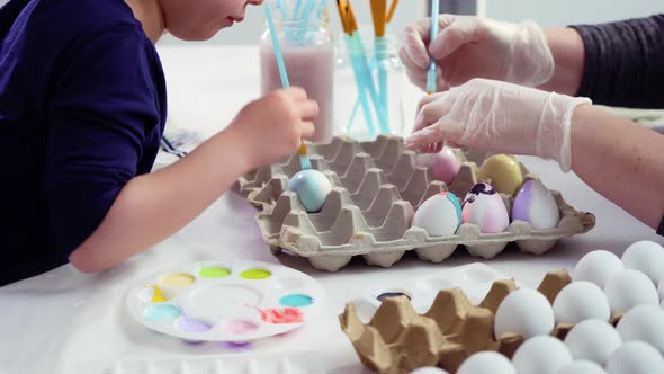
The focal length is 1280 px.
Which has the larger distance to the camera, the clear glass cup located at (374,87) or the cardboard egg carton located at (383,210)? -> the clear glass cup
